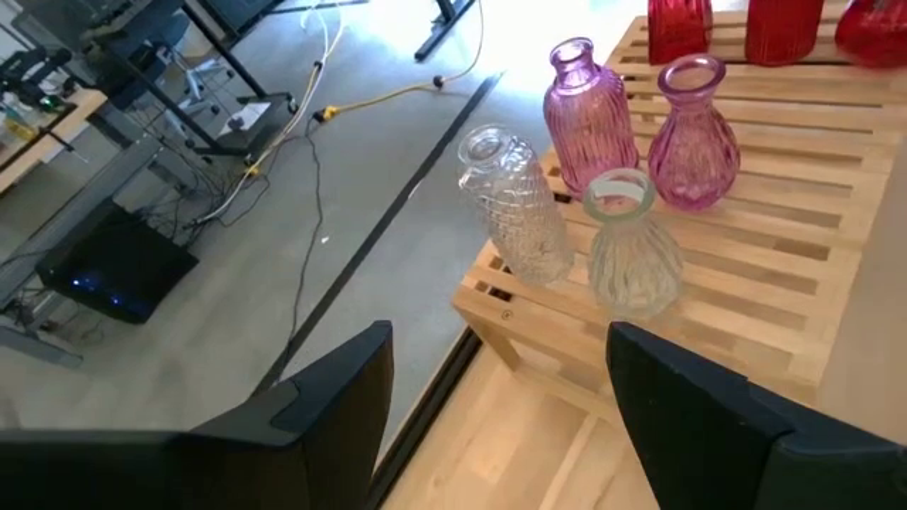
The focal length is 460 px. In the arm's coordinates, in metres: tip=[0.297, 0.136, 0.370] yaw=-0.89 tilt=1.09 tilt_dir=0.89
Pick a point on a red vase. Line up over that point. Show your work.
Red vase: at (782, 20)
Spot straight below the gripper: below the picture
Error right in the picture ≈ 0.210 m
Error up in the picture ≈ 0.325 m
Picture right, in the arm's axes = (cos(yaw), sin(yaw)) = (cos(-0.89), sin(-0.89)) = (0.629, -0.777)
Picture up, in the arm's axes = (-sin(yaw), cos(yaw)) = (0.777, 0.629)
Move = error right × picture right + error up × picture up = 0.210 × (0.629, -0.777) + 0.325 × (0.777, 0.629) = (0.385, 0.041) m
New position = tip + move = (0.297, 0.136) + (0.385, 0.041) = (0.682, 0.177) m
Distance to move = √(0.385² + 0.041²) = 0.387 m
Lined up before the move (within 0.02 m)? 0.387 ≥ 0.02, so no
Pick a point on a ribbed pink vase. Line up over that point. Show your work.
Ribbed pink vase: at (587, 112)
Spot straight below the gripper: below the picture
Error right in the picture ≈ 0.044 m
Error up in the picture ≈ 0.234 m
Picture right, in the arm's axes = (cos(yaw), sin(yaw)) = (cos(-0.89), sin(-0.89)) = (0.629, -0.777)
Picture up, in the arm's axes = (-sin(yaw), cos(yaw)) = (0.777, 0.629)
Move = error right × picture right + error up × picture up = 0.044 × (0.629, -0.777) + 0.234 × (0.777, 0.629) = (0.209, 0.113) m
New position = tip + move = (0.297, 0.136) + (0.209, 0.113) = (0.506, 0.249) m
Distance to move = √(0.209² + 0.113²) = 0.238 m
Lined up before the move (within 0.02 m)? 0.238 ≥ 0.02, so no
